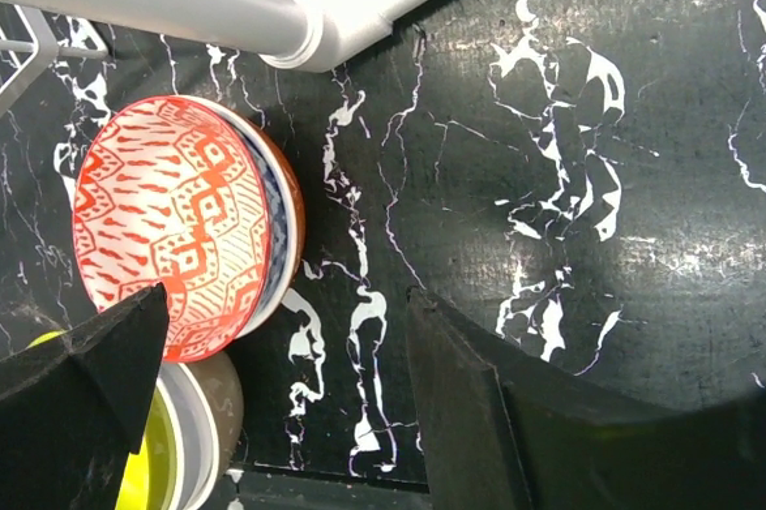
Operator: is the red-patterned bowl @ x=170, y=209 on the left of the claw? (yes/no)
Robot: Yes.
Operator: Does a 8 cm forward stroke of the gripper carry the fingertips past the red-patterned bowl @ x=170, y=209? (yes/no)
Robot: No.
